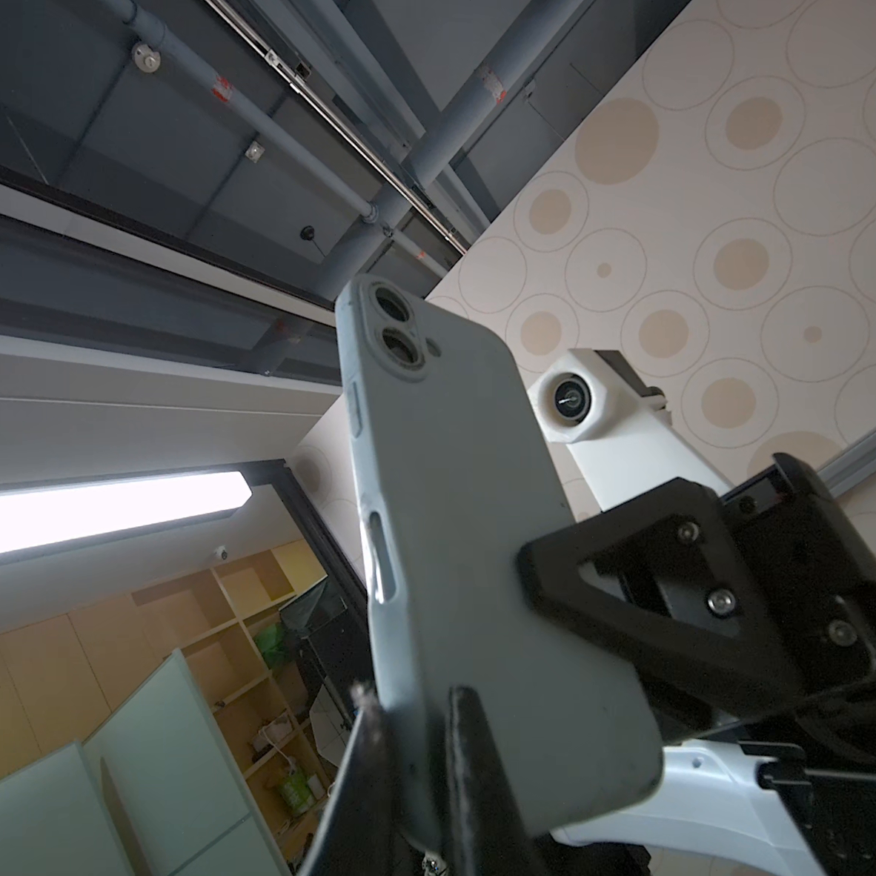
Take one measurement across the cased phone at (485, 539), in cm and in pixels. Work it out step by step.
Actual size: about 14.2 cm
Edges: (441, 309), (541, 833)
Size in pixels = sqrt((541 - 441)^2 + (833 - 309)^2) = 533 px
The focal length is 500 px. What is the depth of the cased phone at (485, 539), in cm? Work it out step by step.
Depth = focal length * actual size / size in pixels = 500 * 14.2 / 533 = 13.3 cm
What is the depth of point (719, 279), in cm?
61.8
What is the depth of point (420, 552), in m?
0.115
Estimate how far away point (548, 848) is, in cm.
32.6
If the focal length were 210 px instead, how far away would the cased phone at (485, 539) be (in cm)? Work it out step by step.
Depth = focal length * actual size / size in pixels = 210 * 14.2 / 533 = 5.6 cm
